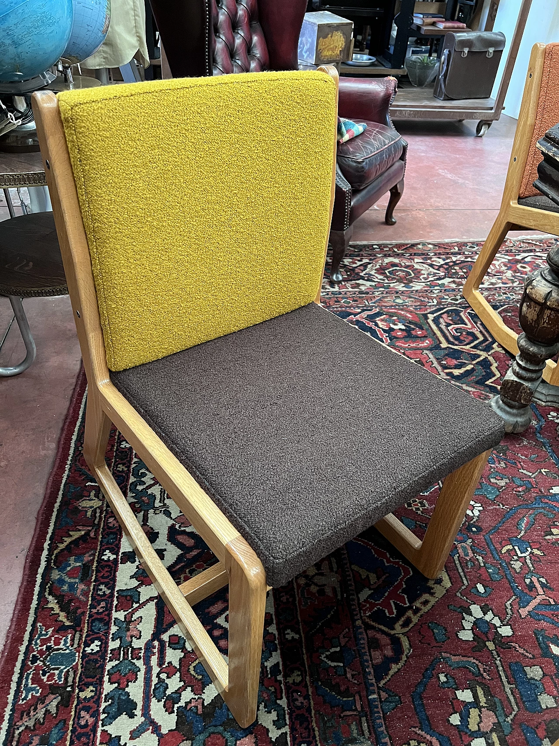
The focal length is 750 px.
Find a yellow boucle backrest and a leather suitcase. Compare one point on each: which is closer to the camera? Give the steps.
Yellow boucle backrest: pixel (202, 203), depth ≈ 114.3 cm
Leather suitcase: pixel (469, 64), depth ≈ 371.3 cm
Depths: 114.3 < 371.3
Closer: yellow boucle backrest
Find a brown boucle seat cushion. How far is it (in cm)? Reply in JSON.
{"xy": [307, 431], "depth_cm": 110.6}
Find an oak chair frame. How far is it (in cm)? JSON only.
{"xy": [180, 480], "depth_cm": 103.9}
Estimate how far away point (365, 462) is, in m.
1.06
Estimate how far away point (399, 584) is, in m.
1.38
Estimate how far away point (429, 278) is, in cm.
240.7
